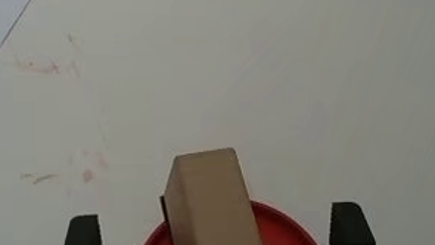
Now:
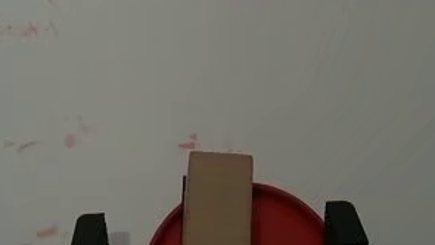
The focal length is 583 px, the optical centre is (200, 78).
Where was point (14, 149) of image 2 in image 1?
[24, 184]
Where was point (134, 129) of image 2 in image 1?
[151, 170]
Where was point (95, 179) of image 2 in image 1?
[109, 218]
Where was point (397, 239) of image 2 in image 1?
out of view
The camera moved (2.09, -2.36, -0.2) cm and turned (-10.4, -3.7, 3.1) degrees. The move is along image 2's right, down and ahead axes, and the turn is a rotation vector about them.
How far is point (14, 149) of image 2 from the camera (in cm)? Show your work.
Same point in image 1: (24, 184)
Lens distortion: small
With the camera's turn undone = (24, 184) rotated by (10.4, 3.7, -3.1) degrees = (70, 84)
Shift in y = 84 - 149 = -65 px
Pixels from centre = 84 - 78 = 6 px
Depth = (focal length × move down - pixels from centre × move ahead) / shift = (583 × (-2.36) - 6 × (-0.2)) / (-65) = (-1375.88 - (-1.2)) / (-65) = -1374.68 / (-65) = 21.1 cm
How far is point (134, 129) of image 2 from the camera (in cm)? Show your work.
Same point in image 1: (151, 170)
Lens distortion: small
With the camera's turn undone = (151, 170) rotated by (10.4, 3.7, -3.1) degrees = (191, 65)
Shift in y = 65 - 129 = -64 px
Pixels from centre = 65 - 78 = -13 px
Depth = (focal length × move down - pixels from centre × move ahead) / shift = (583 × (-2.36) - (-13) × (-0.2)) / (-64) = (-1375.88 - 2.6) / (-64) = -1378.48 / (-64) = 21.5 cm
